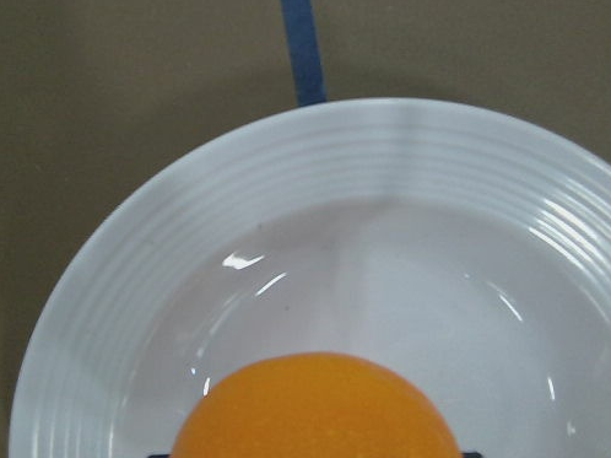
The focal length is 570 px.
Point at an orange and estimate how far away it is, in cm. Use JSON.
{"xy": [302, 405], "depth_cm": 13.6}
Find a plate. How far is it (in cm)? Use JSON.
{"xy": [444, 242], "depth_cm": 17.9}
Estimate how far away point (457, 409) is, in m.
0.19
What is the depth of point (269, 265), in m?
0.18
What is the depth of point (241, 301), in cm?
18.3
